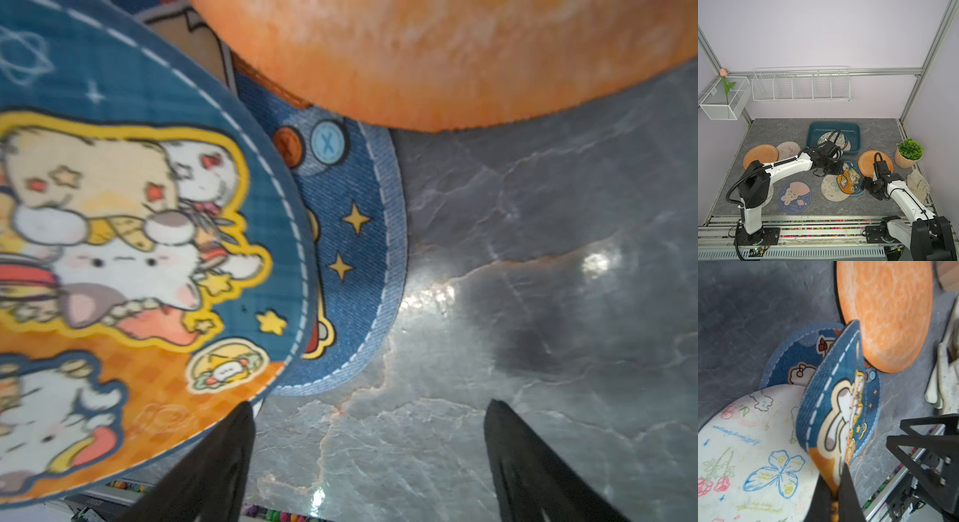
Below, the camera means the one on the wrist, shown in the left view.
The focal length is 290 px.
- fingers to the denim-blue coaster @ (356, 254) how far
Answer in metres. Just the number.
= 0.053
